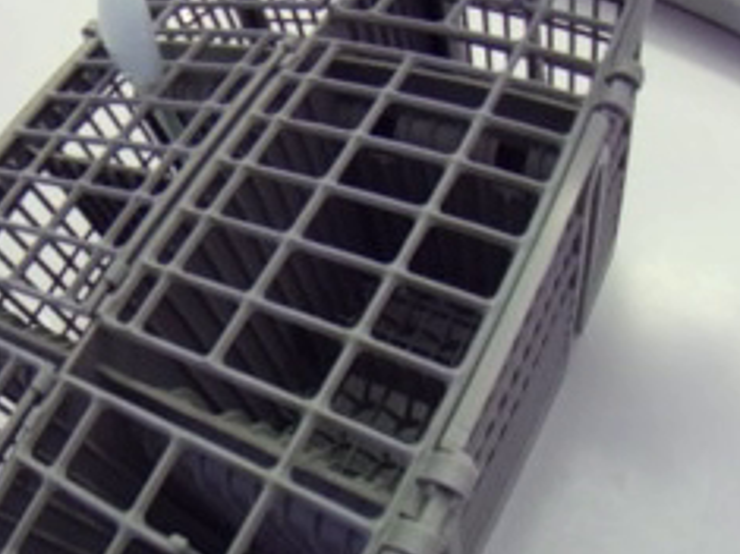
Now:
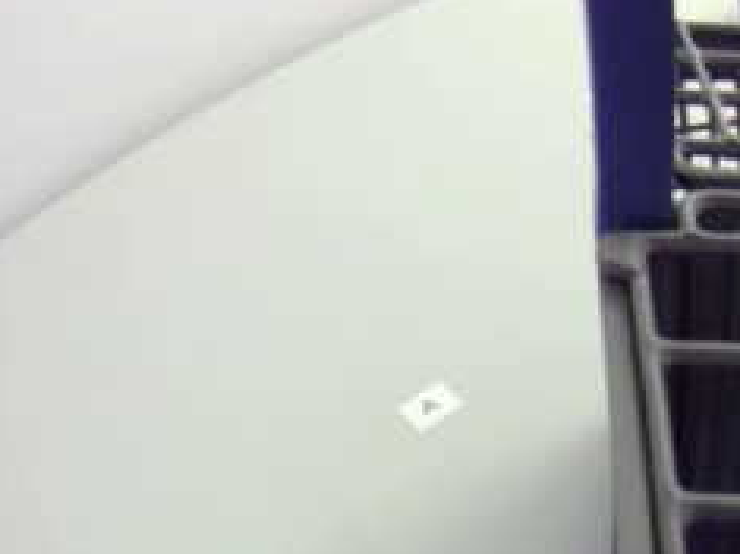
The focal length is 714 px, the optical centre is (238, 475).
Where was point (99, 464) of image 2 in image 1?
out of view
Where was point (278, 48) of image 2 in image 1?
out of view
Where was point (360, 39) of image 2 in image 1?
out of view
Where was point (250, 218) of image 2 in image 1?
out of view
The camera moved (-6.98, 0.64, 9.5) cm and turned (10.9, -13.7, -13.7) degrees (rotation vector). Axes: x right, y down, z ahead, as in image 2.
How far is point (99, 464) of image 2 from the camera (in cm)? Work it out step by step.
Match in image 1: out of view, so can't triangulate
Depth ≈ 29.0 cm
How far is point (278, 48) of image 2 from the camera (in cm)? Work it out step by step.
Match in image 1: out of view, so can't triangulate
Depth ≈ 50.0 cm
